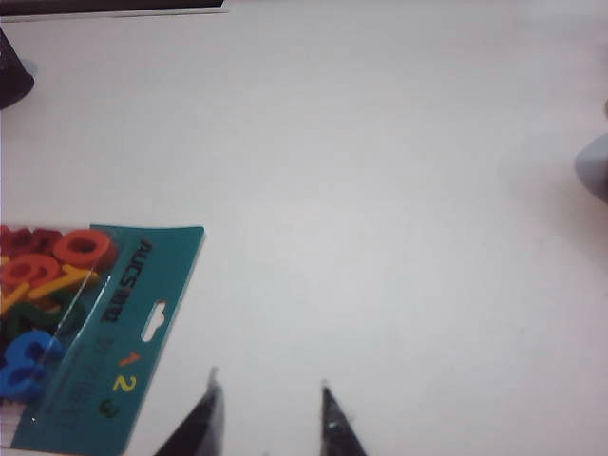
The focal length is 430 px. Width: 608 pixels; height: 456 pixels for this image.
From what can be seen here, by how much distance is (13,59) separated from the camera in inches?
15.26

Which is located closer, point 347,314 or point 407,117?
point 347,314

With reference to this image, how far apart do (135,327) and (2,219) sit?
13.9cm

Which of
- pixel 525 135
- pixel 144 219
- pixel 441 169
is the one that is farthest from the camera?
pixel 525 135

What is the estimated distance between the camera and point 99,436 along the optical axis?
18.3 cm

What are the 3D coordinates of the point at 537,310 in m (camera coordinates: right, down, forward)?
(0.114, 0.042, 0.217)

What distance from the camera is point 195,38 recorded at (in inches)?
18.18

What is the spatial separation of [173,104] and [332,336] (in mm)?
259

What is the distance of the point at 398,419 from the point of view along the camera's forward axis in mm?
183

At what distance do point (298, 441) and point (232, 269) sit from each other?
0.326 feet

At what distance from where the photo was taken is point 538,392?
0.618 feet

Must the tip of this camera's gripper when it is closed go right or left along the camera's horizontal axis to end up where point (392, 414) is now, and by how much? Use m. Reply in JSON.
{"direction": "right", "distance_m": 0.044}

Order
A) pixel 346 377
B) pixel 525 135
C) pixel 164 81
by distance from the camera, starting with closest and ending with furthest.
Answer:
pixel 346 377
pixel 525 135
pixel 164 81

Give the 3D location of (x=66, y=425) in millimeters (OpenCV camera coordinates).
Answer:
(-105, 85, 186)

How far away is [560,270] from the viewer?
233mm

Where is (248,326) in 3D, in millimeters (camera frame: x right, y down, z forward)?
(-31, 50, 218)

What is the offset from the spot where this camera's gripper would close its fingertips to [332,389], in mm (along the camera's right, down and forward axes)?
(19, 35, 98)

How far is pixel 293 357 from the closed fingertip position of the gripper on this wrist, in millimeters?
112

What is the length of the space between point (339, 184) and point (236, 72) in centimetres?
18.6

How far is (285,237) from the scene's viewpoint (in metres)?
0.26

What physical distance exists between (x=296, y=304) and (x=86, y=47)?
0.40 m

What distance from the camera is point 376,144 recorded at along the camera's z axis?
12.52 inches

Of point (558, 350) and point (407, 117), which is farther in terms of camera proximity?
point (407, 117)

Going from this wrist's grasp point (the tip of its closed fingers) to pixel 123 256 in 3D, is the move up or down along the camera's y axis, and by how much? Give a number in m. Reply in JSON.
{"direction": "up", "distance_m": 0.020}

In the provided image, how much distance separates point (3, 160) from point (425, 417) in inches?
13.39

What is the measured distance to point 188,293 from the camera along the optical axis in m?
0.23

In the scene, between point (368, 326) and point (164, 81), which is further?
point (164, 81)
